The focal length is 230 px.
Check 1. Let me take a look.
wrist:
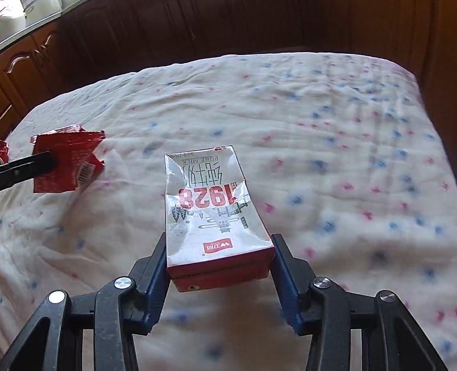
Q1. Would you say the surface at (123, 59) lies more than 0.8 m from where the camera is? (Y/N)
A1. Y.

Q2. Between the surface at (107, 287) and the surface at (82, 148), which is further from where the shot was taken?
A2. The surface at (82, 148).

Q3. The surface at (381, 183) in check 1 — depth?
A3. 0.144 m.

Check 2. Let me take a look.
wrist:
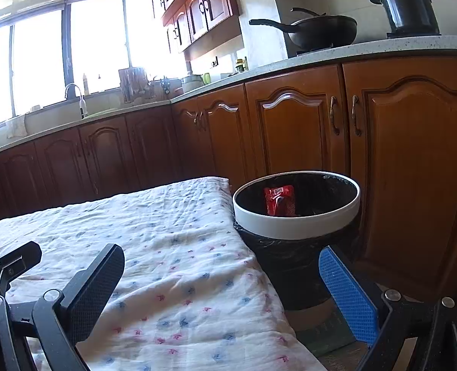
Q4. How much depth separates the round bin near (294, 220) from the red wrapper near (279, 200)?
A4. 0.116 m.

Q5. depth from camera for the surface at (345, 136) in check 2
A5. 0.607 m.

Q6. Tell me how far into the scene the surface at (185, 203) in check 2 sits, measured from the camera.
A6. 0.451 m.

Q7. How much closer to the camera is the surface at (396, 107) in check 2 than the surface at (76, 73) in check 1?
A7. 0.616 m.

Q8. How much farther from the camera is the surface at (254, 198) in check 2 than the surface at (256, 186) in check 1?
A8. 0.250 m.

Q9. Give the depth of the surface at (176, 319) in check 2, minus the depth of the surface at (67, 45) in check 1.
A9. -0.766 m.

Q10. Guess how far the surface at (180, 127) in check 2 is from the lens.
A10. 1.611 m.

